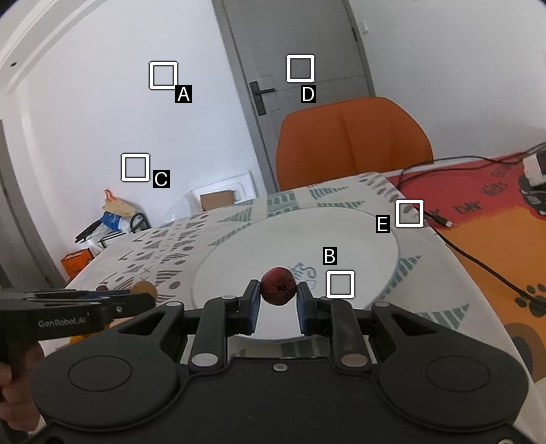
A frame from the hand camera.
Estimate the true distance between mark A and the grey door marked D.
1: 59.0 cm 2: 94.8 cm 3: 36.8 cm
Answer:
2
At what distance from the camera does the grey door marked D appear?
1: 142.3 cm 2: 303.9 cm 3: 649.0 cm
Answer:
1
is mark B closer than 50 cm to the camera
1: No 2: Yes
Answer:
2
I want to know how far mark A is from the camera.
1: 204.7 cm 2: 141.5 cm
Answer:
2
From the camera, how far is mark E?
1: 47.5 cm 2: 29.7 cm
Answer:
2
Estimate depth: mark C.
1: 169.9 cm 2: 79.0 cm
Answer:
1
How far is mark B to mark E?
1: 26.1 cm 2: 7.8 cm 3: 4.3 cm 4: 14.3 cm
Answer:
4
